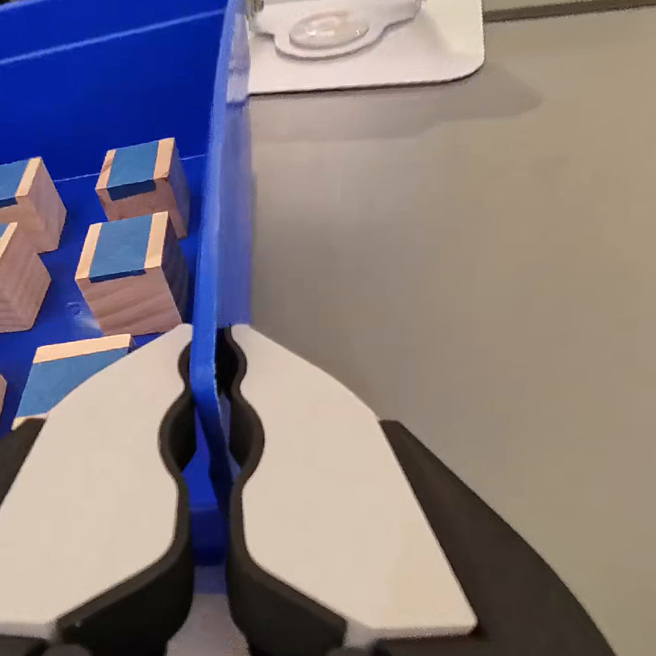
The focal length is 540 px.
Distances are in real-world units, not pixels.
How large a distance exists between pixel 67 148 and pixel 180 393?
0.298m

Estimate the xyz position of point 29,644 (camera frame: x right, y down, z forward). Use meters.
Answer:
(-0.034, 0.036, 0.052)

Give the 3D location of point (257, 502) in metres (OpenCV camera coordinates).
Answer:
(-0.011, 0.026, 0.077)

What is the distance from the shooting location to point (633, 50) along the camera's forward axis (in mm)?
416

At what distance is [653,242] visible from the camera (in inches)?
11.30

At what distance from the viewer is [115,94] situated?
31.3 centimetres

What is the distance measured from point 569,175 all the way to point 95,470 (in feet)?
1.018

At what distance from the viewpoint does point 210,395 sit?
4.28 inches

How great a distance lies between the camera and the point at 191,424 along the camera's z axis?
0.326 ft

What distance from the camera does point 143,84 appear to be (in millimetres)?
312

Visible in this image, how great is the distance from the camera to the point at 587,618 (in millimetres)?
70

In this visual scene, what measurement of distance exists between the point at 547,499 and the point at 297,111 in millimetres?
306

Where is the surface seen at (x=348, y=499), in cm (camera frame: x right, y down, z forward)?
(0.2, 2.6, 8.0)

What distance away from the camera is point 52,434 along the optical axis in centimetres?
8.2

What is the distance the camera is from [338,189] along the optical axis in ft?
1.085
